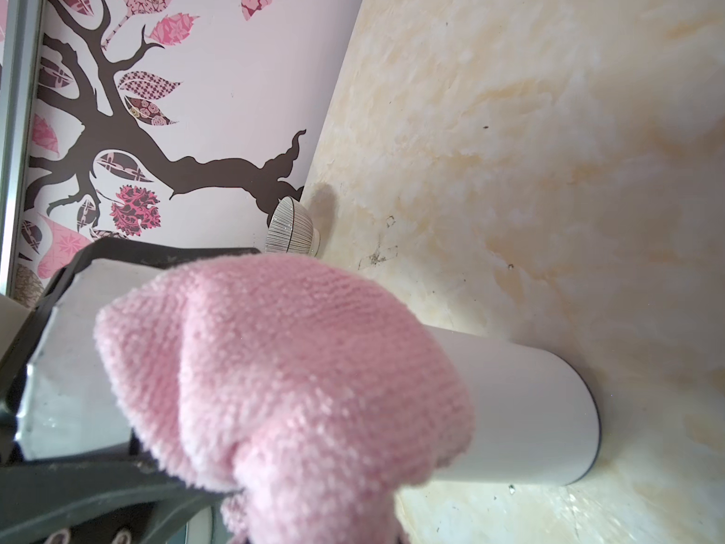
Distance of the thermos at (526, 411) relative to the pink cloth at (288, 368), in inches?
5.4 inches.

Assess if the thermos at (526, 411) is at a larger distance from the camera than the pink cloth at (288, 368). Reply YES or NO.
YES.

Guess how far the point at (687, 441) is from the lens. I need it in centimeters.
15.2 centimeters.

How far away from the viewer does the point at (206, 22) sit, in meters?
0.477 meters.

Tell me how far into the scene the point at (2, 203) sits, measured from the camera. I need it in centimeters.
39.7 centimeters.

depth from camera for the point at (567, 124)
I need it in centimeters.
21.6 centimeters.

